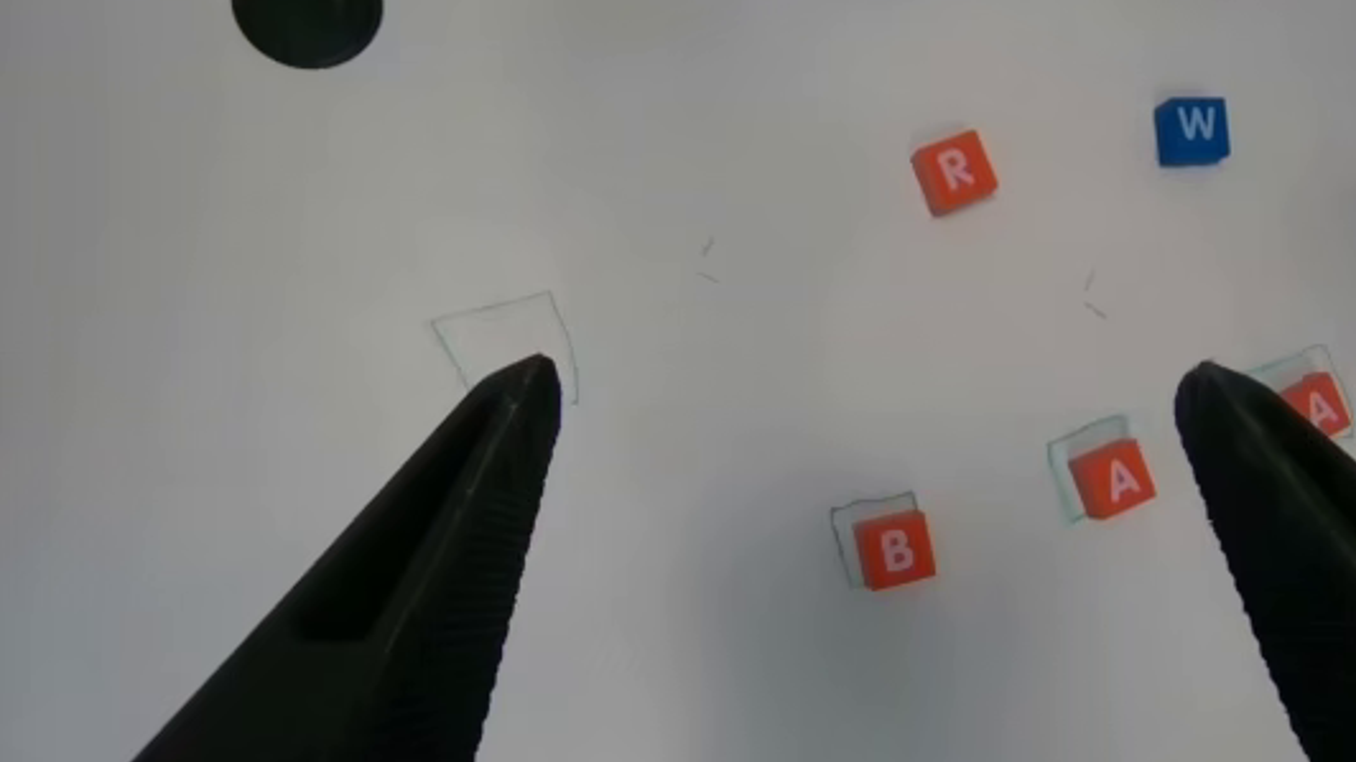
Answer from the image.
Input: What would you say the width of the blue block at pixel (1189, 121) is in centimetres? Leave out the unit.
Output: 3.3
